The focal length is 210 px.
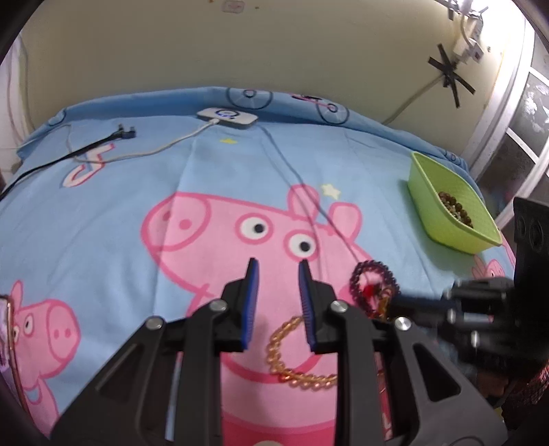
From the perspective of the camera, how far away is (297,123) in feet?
1.173

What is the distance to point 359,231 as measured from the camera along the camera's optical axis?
20.8cm

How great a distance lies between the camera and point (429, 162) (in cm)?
29.2

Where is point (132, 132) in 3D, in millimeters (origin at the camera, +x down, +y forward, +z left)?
(-130, 249, 221)

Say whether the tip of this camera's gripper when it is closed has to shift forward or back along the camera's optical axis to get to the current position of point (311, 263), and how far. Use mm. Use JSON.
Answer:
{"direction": "forward", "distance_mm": 43}

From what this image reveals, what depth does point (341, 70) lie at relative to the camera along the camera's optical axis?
0.318 meters

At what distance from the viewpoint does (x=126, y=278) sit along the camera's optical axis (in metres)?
0.127

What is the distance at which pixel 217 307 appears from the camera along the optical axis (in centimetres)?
7.7

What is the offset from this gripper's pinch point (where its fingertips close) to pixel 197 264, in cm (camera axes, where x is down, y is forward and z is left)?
(0.1, 2.2, 6.1)

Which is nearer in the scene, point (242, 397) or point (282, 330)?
point (242, 397)

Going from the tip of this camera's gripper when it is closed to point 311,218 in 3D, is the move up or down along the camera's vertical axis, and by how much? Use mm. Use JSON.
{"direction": "up", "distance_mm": 34}

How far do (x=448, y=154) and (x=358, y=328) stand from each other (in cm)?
63.9

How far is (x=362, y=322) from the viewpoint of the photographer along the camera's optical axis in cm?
6.7

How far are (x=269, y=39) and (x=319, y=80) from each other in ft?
0.403

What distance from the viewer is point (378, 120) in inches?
16.11

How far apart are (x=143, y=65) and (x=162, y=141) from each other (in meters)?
0.186

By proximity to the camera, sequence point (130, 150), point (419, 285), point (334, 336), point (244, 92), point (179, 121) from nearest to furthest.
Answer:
point (334, 336) → point (419, 285) → point (130, 150) → point (179, 121) → point (244, 92)

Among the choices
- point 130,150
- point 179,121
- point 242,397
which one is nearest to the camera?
point 242,397

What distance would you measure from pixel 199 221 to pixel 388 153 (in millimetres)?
371

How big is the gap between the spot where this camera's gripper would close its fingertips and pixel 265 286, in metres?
0.029

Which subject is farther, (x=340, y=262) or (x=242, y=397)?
(x=340, y=262)

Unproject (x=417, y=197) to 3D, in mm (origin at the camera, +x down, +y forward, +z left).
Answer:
(-30, 263, -207)

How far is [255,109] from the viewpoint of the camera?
0.339 metres

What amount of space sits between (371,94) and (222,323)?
470 millimetres

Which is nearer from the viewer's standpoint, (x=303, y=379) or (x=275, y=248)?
(x=303, y=379)

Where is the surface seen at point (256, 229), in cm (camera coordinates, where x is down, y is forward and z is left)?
(1.0, 18.6, 1.9)

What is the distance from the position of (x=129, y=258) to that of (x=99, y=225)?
0.056 m
